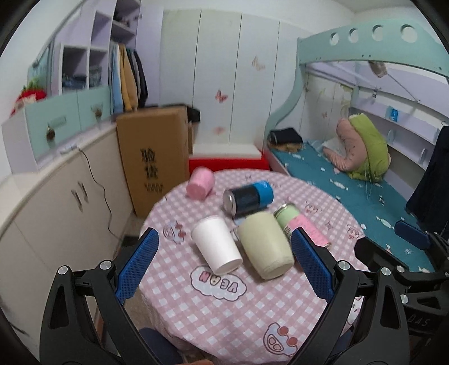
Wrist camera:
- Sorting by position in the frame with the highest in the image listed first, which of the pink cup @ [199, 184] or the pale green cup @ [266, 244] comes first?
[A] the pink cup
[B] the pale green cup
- A
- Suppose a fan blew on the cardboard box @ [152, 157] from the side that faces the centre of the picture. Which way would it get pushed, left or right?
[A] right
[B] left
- B
